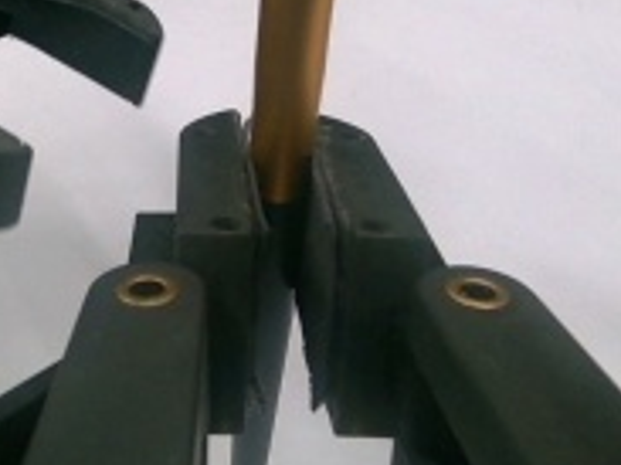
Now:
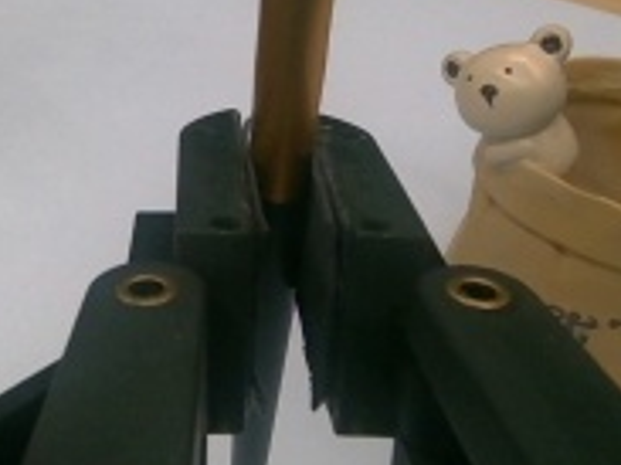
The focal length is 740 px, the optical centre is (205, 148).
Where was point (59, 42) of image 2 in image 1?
hidden
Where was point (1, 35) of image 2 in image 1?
[207, 40]
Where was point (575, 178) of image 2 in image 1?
out of view
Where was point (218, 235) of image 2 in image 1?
on the gripper
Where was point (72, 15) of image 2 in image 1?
hidden
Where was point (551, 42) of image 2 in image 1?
out of view
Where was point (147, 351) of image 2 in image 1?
on the gripper
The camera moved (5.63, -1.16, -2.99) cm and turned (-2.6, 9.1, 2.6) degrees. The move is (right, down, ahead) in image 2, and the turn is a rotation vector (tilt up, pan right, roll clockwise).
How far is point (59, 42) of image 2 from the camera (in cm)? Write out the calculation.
In image 1: hidden, so can't triangulate
Depth ~ 44.7 cm
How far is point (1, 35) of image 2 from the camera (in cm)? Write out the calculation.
In image 1: (207, 40)
Lens distortion: small
With the camera's turn undone = (207, 40) rotated by (2.6, -9.1, -2.6) degrees = (82, 6)
Disparity in x = 82 - 1 = 81 px
Pixels from centre = 82 - 205 = -123 px
Depth = (focal length * move right - pixels from centre * move ahead) / disparity = (740 * 5.63 - (-123) * (-2.99)) / 81 = (4166.2 - 367.77) / 81 = 3798.43 / 81 = 46.9 cm
